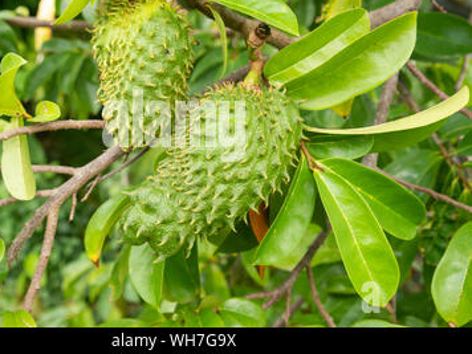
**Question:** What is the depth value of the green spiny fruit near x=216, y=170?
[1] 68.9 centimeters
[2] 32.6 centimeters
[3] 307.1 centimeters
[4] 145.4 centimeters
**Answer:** [1]

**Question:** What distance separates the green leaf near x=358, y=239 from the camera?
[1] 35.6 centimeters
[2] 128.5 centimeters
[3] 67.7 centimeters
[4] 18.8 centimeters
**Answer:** [3]

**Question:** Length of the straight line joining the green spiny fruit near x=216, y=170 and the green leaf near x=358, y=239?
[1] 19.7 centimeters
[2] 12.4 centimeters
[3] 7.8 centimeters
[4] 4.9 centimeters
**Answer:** [2]

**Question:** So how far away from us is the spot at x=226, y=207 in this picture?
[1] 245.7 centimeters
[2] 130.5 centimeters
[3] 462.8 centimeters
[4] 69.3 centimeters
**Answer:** [4]

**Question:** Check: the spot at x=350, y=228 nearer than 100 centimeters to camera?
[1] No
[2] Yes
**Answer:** [2]

